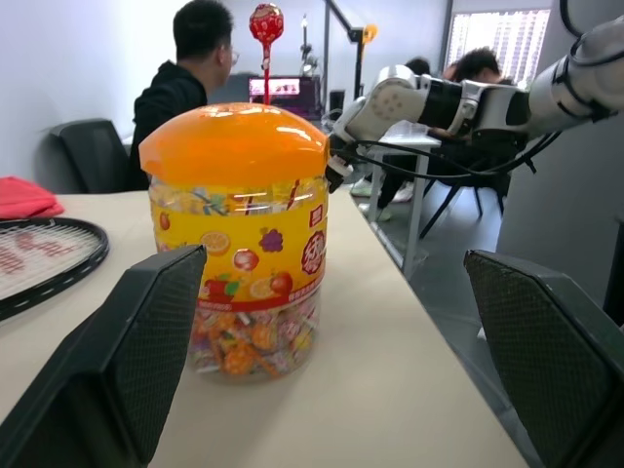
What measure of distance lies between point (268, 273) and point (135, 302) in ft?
0.645

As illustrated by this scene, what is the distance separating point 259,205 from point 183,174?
0.172 ft

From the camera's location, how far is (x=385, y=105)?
1.362 ft

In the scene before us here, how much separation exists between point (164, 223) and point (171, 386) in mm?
207

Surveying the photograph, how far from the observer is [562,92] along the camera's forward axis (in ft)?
1.149

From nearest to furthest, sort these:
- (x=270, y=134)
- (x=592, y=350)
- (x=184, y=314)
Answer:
(x=592, y=350), (x=184, y=314), (x=270, y=134)

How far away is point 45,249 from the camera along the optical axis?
20.41 inches

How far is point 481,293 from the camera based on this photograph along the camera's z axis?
0.319ft

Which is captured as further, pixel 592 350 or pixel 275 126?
pixel 275 126

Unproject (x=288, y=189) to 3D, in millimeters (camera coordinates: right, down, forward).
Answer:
(-15, -30, 247)

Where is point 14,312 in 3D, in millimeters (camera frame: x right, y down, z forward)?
(-296, 76, 378)

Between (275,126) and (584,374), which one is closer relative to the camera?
(584,374)

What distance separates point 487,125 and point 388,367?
268mm

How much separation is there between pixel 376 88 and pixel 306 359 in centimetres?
28.6

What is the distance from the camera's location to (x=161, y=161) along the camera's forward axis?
0.251 meters

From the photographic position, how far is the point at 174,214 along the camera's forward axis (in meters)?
0.258

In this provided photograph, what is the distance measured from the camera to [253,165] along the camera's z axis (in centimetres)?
23.5

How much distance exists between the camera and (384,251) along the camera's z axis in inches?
20.33

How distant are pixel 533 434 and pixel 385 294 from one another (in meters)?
0.357

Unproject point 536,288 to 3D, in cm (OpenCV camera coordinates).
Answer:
(4.3, 1.0, 7.3)

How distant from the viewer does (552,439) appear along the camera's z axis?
0.068m

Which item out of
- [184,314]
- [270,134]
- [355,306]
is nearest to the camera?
[184,314]

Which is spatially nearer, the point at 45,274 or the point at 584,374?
the point at 584,374
